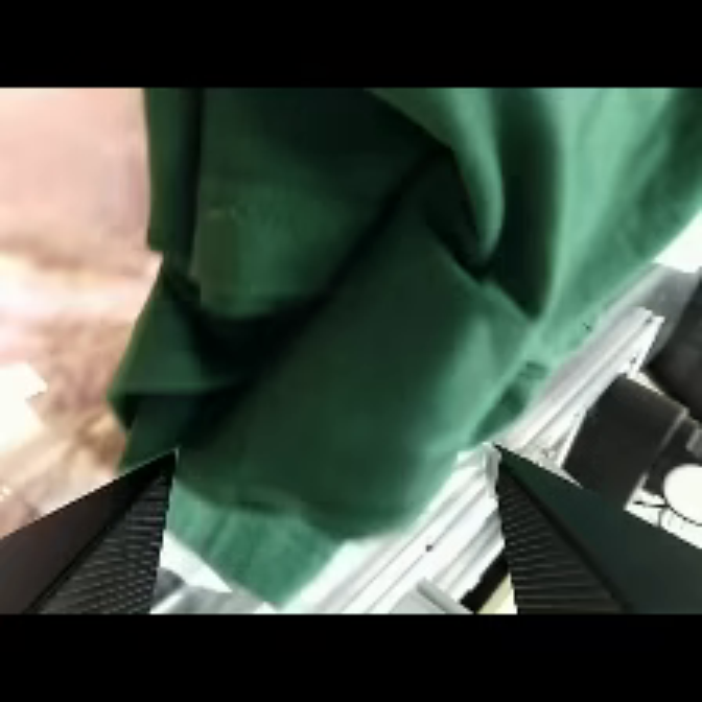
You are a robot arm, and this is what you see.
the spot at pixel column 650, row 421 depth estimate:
0.700m.
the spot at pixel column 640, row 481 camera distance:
0.703m.
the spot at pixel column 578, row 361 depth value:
0.703m.
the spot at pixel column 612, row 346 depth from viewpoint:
0.775m.
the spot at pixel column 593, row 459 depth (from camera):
0.724m.
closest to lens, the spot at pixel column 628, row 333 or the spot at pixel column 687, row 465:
The spot at pixel column 687, row 465.
